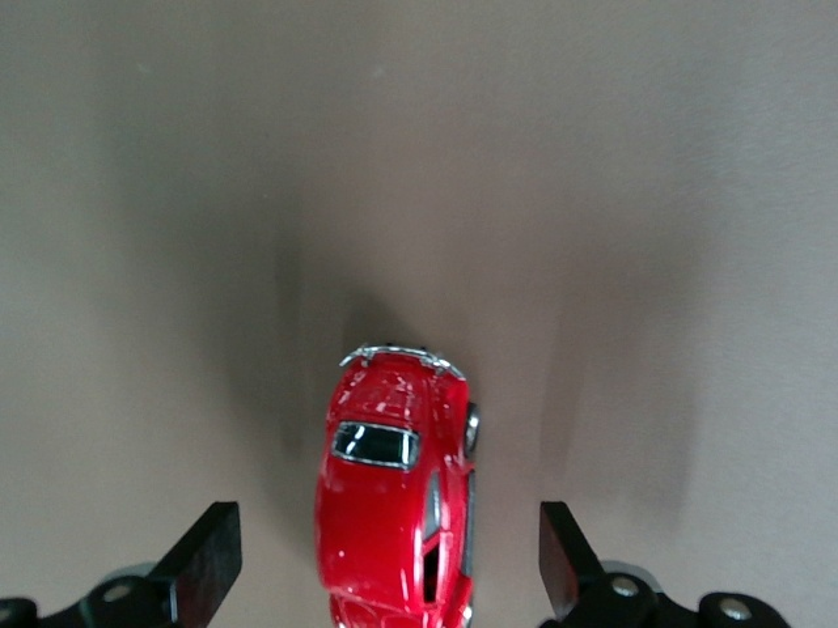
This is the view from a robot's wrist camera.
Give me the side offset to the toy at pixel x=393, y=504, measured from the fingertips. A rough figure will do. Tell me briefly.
The left/right gap between the gripper fingers and the toy at pixel x=393, y=504 measures 3mm right.
